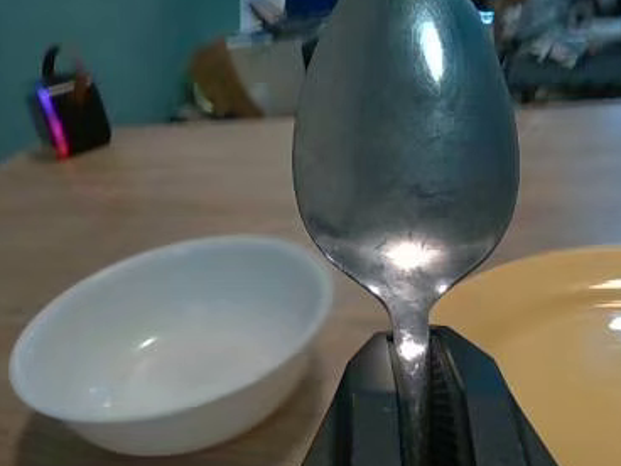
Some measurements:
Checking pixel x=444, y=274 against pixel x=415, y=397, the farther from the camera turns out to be pixel x=444, y=274.
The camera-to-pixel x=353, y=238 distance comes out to 13 centimeters.
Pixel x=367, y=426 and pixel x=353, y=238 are 5 centimeters apart.
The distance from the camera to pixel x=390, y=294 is 12 centimeters.
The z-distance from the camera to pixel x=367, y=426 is 8 centimeters.
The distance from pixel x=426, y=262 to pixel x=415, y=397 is 3 centimeters.
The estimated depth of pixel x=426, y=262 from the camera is 12 centimeters.
